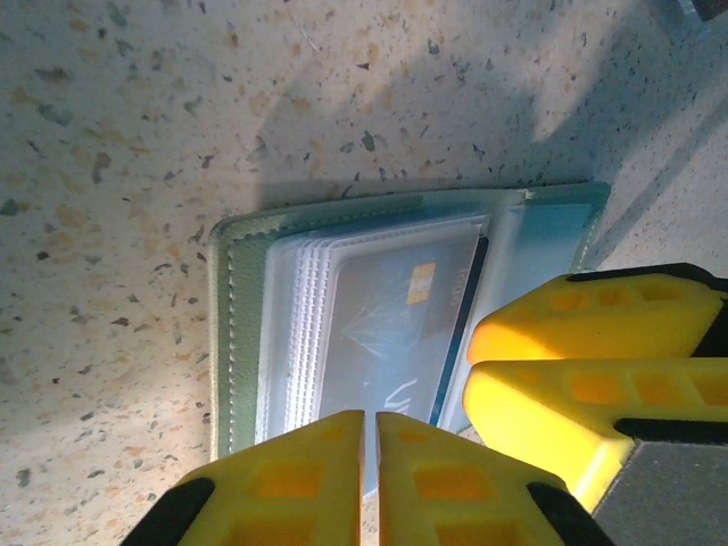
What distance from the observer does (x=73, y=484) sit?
3.59 inches

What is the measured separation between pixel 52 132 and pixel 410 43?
0.071 metres

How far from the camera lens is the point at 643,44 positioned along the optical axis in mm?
156

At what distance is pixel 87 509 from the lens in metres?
0.096

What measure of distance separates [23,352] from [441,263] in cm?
9.1

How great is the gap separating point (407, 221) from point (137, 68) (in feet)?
0.205

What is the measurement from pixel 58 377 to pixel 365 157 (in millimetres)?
76

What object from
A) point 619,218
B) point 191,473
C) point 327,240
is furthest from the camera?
point 619,218

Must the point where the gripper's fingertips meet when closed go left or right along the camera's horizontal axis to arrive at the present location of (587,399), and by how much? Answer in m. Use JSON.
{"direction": "right", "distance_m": 0.048}

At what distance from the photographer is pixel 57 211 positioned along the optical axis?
6.9cm

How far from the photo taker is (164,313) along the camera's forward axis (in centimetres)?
8.8

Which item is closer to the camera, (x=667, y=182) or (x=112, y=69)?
(x=112, y=69)

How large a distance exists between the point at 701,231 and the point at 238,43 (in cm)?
34.8

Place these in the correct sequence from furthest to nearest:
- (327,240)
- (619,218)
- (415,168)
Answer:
1. (619,218)
2. (415,168)
3. (327,240)

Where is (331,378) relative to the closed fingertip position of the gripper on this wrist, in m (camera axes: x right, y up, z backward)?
(-0.009, 0.009, -0.014)

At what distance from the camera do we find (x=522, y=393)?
9.9cm

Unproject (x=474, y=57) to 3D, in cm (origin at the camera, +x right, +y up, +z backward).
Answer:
(2.8, 5.4, -11.0)

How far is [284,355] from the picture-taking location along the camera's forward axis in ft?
0.325

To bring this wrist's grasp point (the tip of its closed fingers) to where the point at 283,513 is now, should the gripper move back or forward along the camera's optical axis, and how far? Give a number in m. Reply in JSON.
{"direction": "back", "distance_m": 0.036}

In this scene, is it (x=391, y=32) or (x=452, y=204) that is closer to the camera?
(x=391, y=32)

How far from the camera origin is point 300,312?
3.75 inches

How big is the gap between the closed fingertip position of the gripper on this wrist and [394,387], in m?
0.034

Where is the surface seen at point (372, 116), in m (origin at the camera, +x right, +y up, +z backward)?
(0.002, 0.035, -0.099)

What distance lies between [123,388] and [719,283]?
151 millimetres

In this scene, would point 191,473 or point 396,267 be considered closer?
point 191,473

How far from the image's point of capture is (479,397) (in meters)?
0.111

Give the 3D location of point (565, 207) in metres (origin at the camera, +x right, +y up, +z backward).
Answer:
(0.072, 0.023, -0.158)
